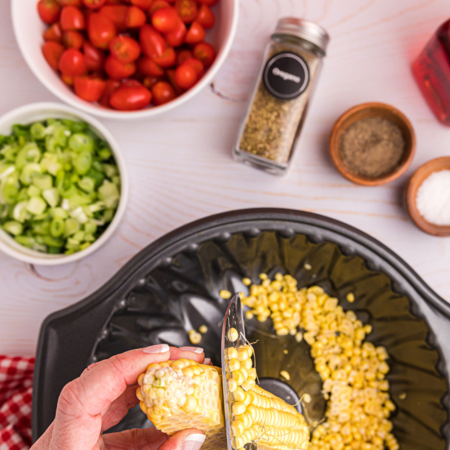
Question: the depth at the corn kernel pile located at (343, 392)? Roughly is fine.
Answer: It's about 47 centimetres away.

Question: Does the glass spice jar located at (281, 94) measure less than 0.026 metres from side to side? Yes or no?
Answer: no

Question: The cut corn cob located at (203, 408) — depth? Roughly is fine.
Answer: Somewhere near 32 centimetres.

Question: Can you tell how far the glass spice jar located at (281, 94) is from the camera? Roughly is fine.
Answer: I'd say 44 centimetres.

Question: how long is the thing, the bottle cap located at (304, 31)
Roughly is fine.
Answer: It's 4 centimetres long.

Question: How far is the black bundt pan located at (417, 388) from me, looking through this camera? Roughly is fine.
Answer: Depth: 45 centimetres.

